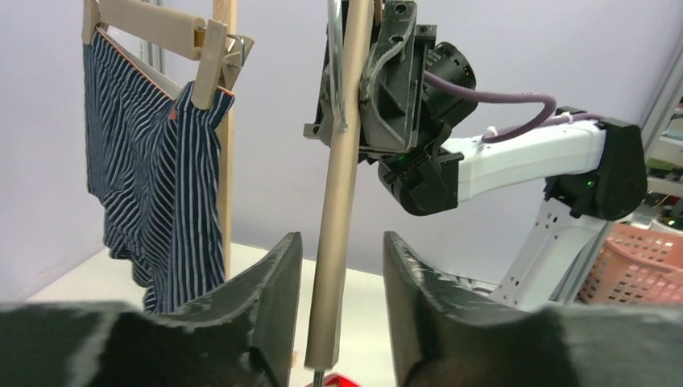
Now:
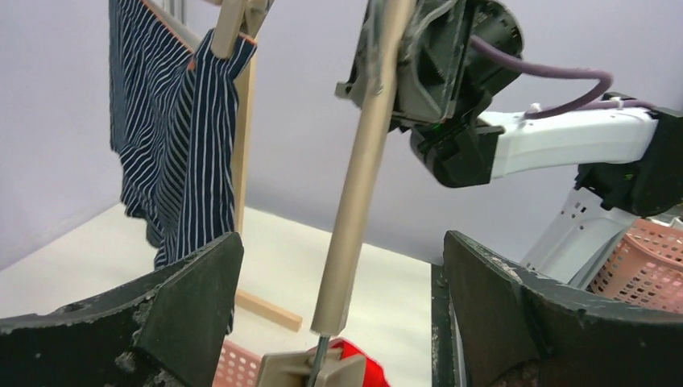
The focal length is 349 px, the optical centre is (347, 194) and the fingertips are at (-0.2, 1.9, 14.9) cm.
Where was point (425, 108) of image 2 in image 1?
[390, 140]
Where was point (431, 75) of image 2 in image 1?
[391, 109]
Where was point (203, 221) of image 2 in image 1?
[193, 259]
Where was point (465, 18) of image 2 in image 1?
[415, 55]
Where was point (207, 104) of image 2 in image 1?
[190, 151]
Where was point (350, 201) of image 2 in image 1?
[329, 232]
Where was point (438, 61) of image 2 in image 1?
[396, 96]
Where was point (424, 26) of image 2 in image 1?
[379, 67]
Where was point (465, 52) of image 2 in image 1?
[420, 86]
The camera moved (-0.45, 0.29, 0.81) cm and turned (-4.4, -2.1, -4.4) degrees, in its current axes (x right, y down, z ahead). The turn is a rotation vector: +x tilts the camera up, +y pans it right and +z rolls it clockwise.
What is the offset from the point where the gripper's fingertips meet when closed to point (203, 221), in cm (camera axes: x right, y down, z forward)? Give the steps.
Same point in image 1: (193, 259)
Lens distortion: small
With the camera's turn undone = (193, 259) rotated by (4.4, 2.1, 4.4) degrees = (206, 220)
Shift in x = 206 - 203 = 3 px, too small to triangulate
Estimated depth: about 24.5 cm
Right of the camera = (x - centre x) * depth / focal length = (203 - 347) * 24.5 / 349 = -10.1 cm
Down from the camera = (y - centre y) * depth / focal length = (221 - 194) * 24.5 / 349 = 1.9 cm
From the fingertips = (right, down, depth) - fingertips = (-10.1, 1.9, 24.5) - (-0.2, 1.9, 14.9) = (-9.9, 0.0, 9.6) cm
Would the fingertips close on that exact spot? no
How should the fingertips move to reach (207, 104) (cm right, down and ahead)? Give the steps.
Same point in image 1: (190, 151)
Lens distortion: small
With the camera's turn undone = (190, 151) rotated by (4.4, 2.1, 4.4) degrees = (208, 113)
Shift in y = 113 - 104 = 9 px, too small to triangulate
Estimated depth: about 22.9 cm
Right of the camera = (x - centre x) * depth / focal length = (207 - 347) * 22.9 / 349 = -9.2 cm
Down from the camera = (y - centre y) * depth / focal length = (104 - 194) * 22.9 / 349 = -5.9 cm
From the fingertips = (right, down, depth) - fingertips = (-9.2, -5.9, 22.9) - (-0.2, 1.9, 14.9) = (-9.0, -7.8, 8.0) cm
Would the fingertips close on that exact spot? no
